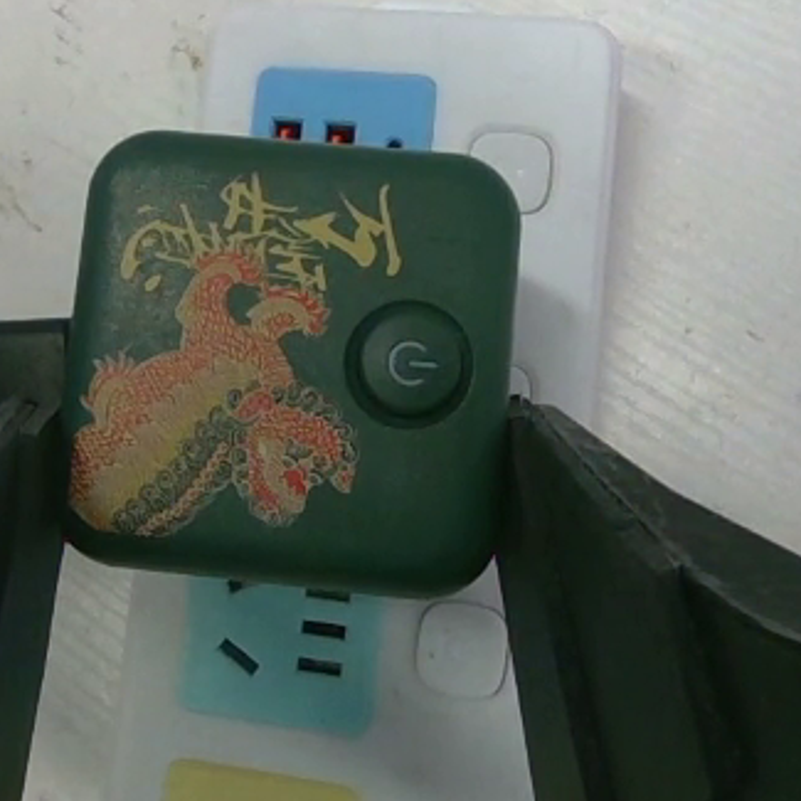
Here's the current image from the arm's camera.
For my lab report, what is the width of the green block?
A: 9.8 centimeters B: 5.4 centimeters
B
